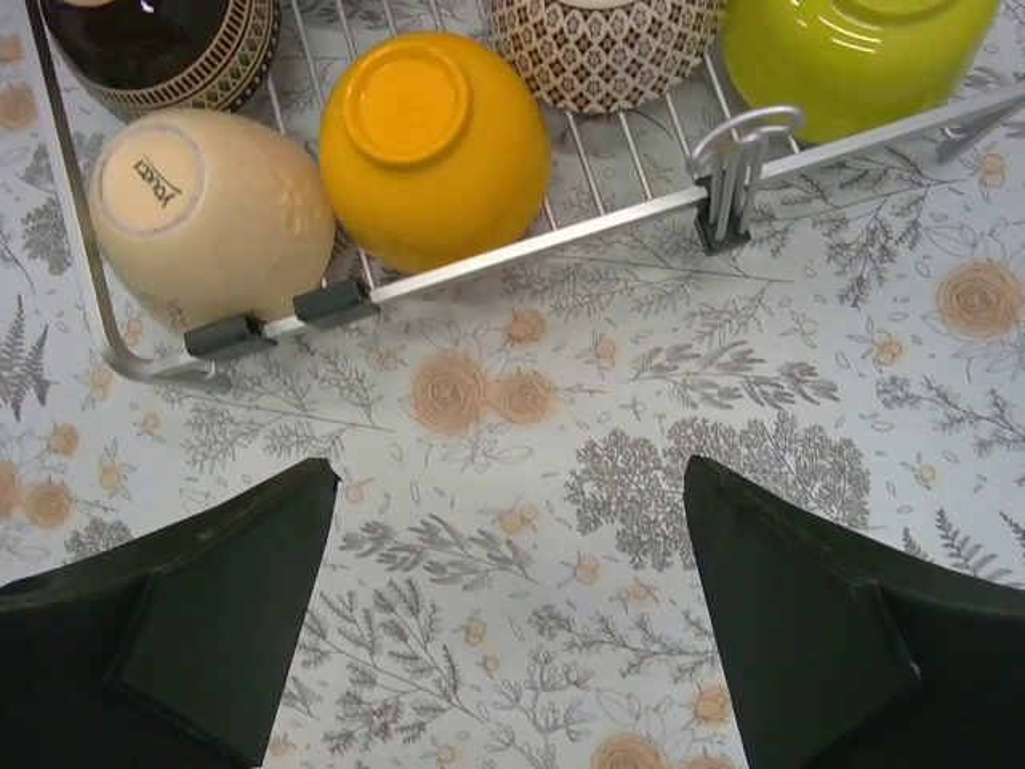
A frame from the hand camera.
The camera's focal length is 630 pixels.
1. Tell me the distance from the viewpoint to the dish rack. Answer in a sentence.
From the viewpoint of this photo, the dish rack is 227 millimeters away.
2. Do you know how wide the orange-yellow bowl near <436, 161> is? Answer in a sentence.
The width of the orange-yellow bowl near <436, 161> is 98 millimeters.
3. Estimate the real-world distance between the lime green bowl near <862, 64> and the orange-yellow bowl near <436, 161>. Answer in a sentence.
The segment joining the lime green bowl near <862, 64> and the orange-yellow bowl near <436, 161> has a length of 172 millimeters.
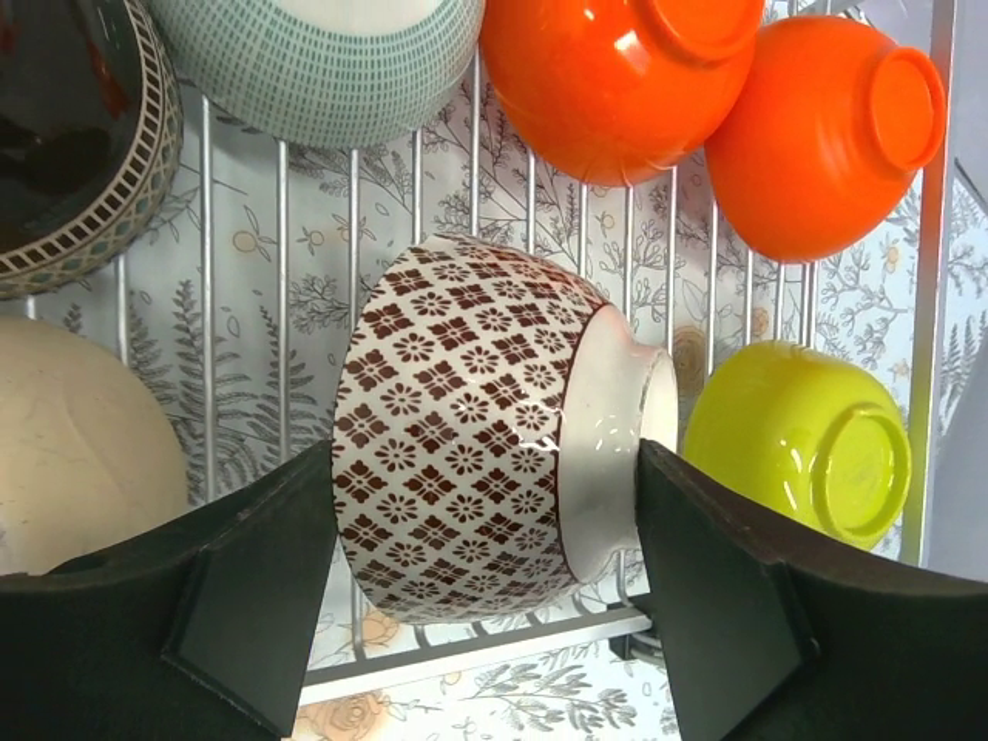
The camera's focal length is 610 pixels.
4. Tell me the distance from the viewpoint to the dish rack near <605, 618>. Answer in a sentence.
From the viewpoint of this photo, the dish rack near <605, 618> is 242 millimeters away.
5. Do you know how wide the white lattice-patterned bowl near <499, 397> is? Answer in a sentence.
The width of the white lattice-patterned bowl near <499, 397> is 72 millimeters.
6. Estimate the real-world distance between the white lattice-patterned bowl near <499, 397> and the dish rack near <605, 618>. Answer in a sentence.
The segment joining the white lattice-patterned bowl near <499, 397> and the dish rack near <605, 618> has a length of 149 millimeters.
